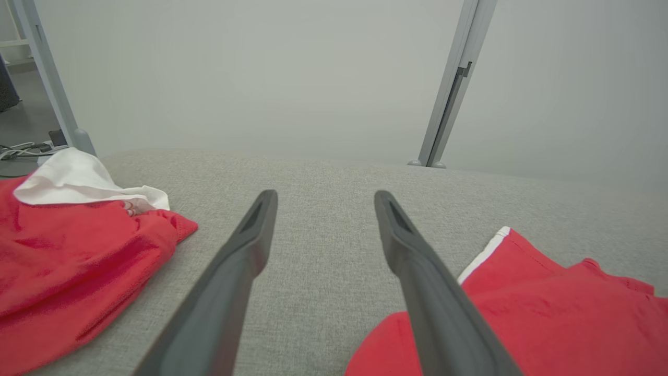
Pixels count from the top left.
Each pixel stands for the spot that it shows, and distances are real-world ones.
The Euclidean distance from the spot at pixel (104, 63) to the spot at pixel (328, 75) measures fifty-five centimetres.
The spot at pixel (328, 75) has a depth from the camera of sixty centimetres.
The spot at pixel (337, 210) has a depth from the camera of twenty-eight centimetres.
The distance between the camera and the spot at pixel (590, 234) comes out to twenty-eight centimetres.
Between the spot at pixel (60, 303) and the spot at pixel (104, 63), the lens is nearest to the spot at pixel (60, 303).
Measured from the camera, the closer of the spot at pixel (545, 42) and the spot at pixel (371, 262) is the spot at pixel (371, 262).
